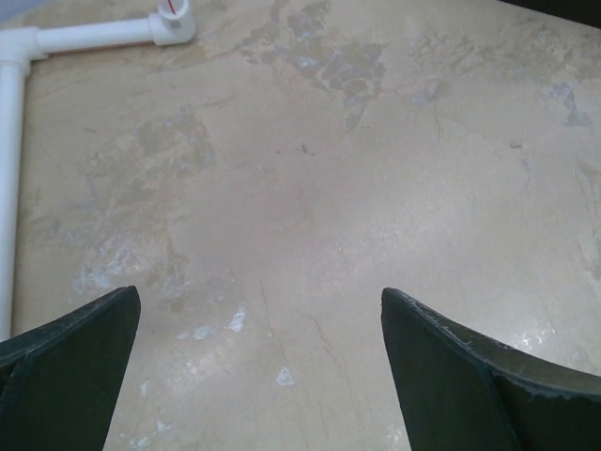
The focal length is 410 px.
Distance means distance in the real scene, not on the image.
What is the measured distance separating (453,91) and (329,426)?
1.234ft

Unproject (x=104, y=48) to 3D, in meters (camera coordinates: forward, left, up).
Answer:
(0.458, 0.228, 0.206)

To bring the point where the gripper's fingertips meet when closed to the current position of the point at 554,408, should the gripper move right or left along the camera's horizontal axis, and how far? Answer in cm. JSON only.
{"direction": "right", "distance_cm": 5.0}

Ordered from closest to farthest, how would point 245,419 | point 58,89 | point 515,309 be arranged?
point 245,419 < point 515,309 < point 58,89

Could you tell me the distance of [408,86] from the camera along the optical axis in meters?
0.463

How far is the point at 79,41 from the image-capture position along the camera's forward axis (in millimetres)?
441

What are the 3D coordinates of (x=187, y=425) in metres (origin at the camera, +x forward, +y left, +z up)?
(0.369, 0.106, -0.186)

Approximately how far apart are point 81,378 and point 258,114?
15.17 inches

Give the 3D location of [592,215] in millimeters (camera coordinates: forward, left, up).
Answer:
(433, -302, 10)

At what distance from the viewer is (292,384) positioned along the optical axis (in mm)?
381

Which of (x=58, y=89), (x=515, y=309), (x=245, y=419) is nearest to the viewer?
(x=245, y=419)

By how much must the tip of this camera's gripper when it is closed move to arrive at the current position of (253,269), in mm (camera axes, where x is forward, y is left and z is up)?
(259, 33, -19)

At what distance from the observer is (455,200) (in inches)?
17.00

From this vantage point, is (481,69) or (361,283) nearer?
(361,283)

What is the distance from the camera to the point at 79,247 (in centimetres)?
40.5

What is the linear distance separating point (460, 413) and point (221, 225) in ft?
1.157

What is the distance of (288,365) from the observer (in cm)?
38.5

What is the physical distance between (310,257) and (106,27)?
1.119ft

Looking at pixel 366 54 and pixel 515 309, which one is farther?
pixel 366 54

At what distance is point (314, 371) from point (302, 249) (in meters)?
0.118

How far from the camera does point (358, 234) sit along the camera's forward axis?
1.375 ft

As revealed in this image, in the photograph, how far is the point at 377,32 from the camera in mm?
480

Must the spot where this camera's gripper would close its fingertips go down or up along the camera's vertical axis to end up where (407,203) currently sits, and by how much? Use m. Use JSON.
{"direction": "up", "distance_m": 0.048}

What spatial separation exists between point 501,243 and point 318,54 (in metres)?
0.289

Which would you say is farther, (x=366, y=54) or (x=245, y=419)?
(x=366, y=54)

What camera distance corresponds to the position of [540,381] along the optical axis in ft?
0.222

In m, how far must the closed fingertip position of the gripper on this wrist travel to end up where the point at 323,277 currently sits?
0.263
